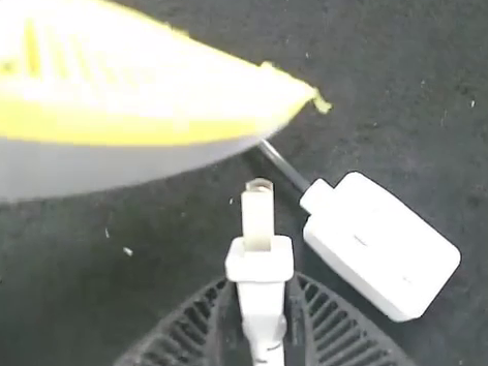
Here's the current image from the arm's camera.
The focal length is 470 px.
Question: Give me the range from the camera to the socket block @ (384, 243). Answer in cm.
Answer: 15.6cm.

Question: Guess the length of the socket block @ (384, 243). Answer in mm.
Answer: My estimate is 57mm.

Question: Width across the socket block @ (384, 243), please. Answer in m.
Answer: 0.033m

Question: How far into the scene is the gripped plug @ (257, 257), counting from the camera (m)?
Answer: Depth: 0.114m.

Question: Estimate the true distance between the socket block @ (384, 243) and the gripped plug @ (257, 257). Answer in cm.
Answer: I'd say 5.7cm.

